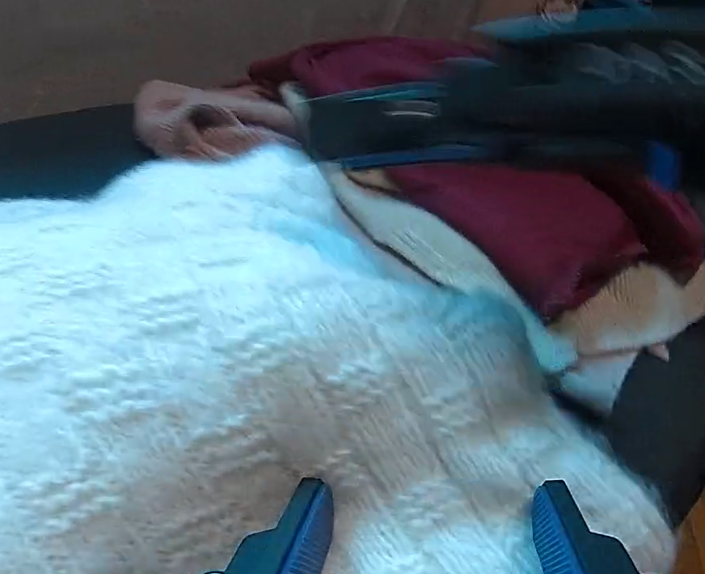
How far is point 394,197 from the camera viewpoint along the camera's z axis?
0.40 meters

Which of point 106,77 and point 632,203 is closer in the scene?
point 632,203

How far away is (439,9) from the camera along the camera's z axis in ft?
2.75

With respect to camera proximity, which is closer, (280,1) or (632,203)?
(632,203)

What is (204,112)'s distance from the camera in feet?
1.31

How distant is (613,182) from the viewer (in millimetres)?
399

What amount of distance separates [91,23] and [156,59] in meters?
0.12

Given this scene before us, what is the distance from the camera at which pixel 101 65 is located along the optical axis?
0.57 metres

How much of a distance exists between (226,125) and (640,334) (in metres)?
0.38

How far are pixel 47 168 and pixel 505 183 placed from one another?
366 millimetres

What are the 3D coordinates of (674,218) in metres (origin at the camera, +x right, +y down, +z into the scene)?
(0.288, -0.072, 0.383)

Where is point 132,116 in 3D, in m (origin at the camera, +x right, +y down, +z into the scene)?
(-0.212, -0.163, 0.421)

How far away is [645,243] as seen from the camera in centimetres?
39.8

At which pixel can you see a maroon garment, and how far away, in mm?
[525, 222], 350 mm

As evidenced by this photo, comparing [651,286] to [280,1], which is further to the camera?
[280,1]

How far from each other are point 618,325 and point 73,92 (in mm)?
691

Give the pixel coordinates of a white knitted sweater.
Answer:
(121, 359)

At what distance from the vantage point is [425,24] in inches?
33.32

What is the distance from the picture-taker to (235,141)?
40.5cm
